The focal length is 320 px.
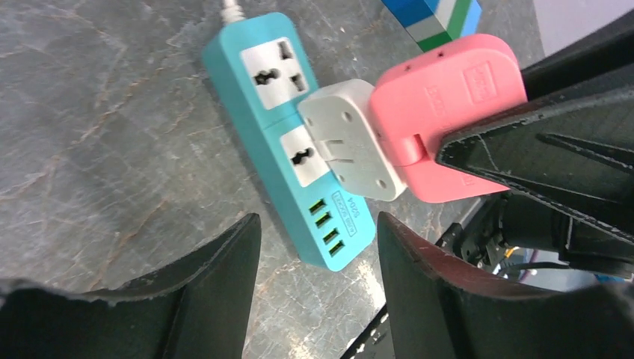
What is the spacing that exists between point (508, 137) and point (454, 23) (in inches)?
8.72

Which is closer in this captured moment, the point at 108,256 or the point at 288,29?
the point at 108,256

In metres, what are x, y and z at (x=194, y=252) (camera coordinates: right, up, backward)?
(-0.039, -0.022, -0.097)

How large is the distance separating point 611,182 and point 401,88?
8.1cm

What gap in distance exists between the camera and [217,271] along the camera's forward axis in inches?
3.36

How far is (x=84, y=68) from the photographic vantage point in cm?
15.5

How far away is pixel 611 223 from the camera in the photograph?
0.371ft

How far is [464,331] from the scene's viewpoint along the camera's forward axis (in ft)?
0.194

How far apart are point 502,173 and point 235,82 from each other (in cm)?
13.6

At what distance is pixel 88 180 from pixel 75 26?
0.073 m

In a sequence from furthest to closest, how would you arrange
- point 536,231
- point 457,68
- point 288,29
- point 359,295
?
point 536,231, point 359,295, point 288,29, point 457,68

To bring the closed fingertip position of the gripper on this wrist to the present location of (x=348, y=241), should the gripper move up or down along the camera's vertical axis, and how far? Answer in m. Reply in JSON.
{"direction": "down", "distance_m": 0.021}

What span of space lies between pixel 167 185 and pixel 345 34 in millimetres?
175

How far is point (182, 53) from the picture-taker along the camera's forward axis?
7.14 inches

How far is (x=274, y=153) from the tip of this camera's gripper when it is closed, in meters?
0.054

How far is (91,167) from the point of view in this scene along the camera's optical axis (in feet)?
0.512

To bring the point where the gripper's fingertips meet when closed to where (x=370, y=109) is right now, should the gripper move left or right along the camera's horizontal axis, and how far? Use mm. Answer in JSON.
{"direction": "right", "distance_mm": 22}

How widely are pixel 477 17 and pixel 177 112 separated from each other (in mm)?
295

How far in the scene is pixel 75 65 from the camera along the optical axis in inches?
6.00

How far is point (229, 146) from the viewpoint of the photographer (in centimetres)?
19.7

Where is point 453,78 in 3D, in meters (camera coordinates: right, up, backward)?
(0.047, 0.037, -0.116)

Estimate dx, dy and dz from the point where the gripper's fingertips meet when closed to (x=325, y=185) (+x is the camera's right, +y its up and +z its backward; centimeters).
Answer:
(0.4, 1.5, -5.3)

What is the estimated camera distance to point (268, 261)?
21.2 cm

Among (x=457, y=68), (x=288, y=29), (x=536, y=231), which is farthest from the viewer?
(x=536, y=231)

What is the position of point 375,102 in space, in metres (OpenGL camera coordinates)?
(0.022, 0.031, -0.131)

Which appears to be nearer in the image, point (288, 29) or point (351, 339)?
point (288, 29)
